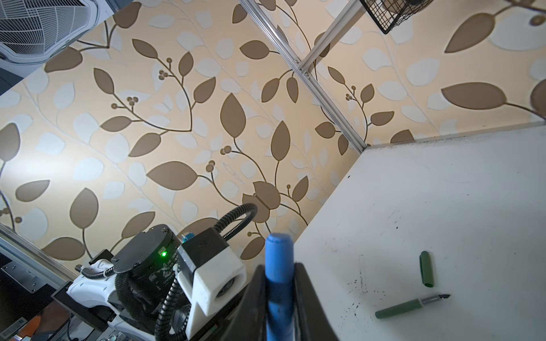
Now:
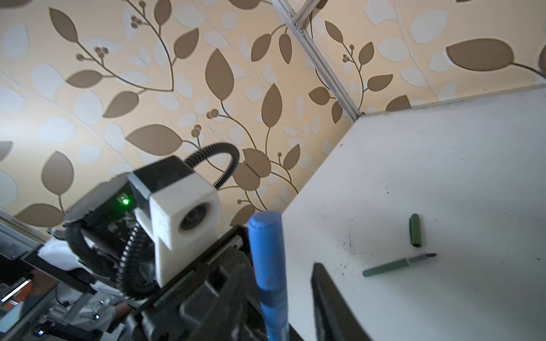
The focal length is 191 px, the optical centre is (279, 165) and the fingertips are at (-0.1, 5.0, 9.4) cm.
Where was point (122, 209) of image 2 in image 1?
[161, 261]
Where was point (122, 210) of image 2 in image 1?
[161, 261]
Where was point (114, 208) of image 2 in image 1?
[155, 260]
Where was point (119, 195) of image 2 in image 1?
[160, 248]
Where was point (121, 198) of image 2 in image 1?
[161, 251]
